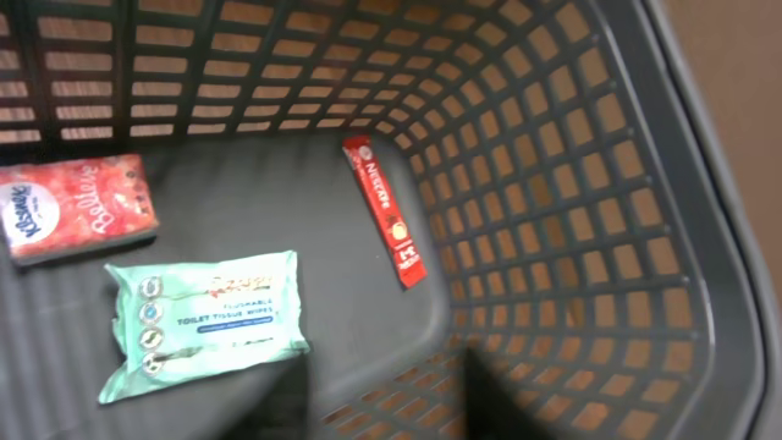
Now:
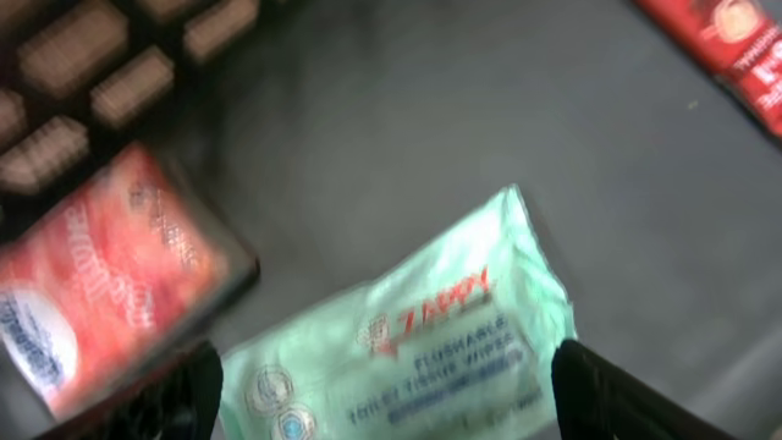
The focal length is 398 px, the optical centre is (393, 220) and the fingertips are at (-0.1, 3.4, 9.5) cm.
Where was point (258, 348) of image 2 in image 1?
[154, 267]
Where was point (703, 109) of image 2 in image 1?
[380, 260]
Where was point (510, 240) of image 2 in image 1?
[286, 272]
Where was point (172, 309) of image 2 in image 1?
[118, 230]
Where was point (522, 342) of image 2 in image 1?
[275, 314]
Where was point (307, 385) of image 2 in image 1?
[168, 294]
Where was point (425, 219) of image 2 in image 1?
[251, 249]
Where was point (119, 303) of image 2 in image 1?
[93, 215]
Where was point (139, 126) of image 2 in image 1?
[134, 144]
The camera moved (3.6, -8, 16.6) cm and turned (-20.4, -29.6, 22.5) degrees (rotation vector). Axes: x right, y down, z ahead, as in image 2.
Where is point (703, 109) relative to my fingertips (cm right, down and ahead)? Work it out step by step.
In image 1: (380, 260)
Lens distortion: small
Without the rotation = (380, 260) rotated by (20.4, 29.6, -22.5) degrees = (590, 68)
Parallax in x = 590 - 703 = -113 px
Pixels from centre = 590 - 393 = 197 px
Depth = (focal length · move right - pixels from centre · move ahead) / parallax = (398 · 3.6 - 197 · 16.6) / (-113) = (1432.8 - 3270.2) / (-113) = -1837.4 / (-113) = 16.3 cm
Right of the camera ≈ 12.9 cm
Down from the camera ≈ -4.6 cm
From the fingertips = (right, down, depth) - fingertips = (12.9, -4.6, 16.3) - (-0.1, 3.4, 9.5) = (13.0, -8.0, 6.8) cm
Between the fingers? no
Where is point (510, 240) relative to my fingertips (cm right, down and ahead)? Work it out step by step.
In image 1: (286, 272)
Lens distortion: small
Without the rotation = (286, 272) rotated by (20.4, 29.6, -22.5) degrees = (493, 125)
Parallax in y = 125 - 240 = -115 px
Pixels from centre = 125 - 220 = -95 px
Depth = (focal length · move down - pixels from centre · move ahead) / parallax = (398 · (-8) - (-95) · 16.6) / (-115) = (-3184 - (-1577)) / (-115) = -1607 / (-115) = 14.0 cm
Right of the camera = (x - centre x) · depth / focal length = (510 - 393) · 14.0 / 398 = 4.1 cm
Down from the camera = (y - centre y) · depth / focal length = (240 - 220) · 14.0 / 398 = 0.7 cm
From the fingertips = (right, down, depth) - fingertips = (4.1, 0.7, 14.0) - (-0.1, 3.4, 9.5) = (4.2, -2.7, 4.5) cm
Between the fingers? no
